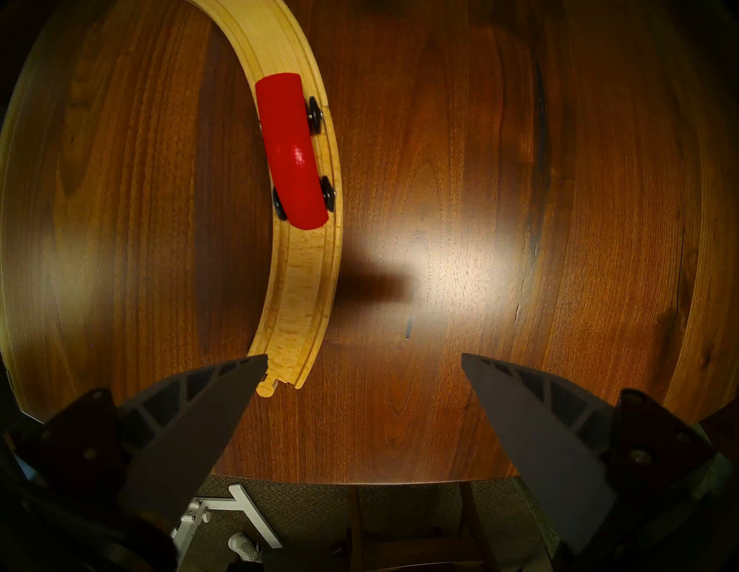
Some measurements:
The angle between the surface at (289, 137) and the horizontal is 8 degrees.
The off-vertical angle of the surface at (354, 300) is 90 degrees.
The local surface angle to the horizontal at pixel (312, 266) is 1 degree.
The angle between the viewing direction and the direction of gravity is 11 degrees.
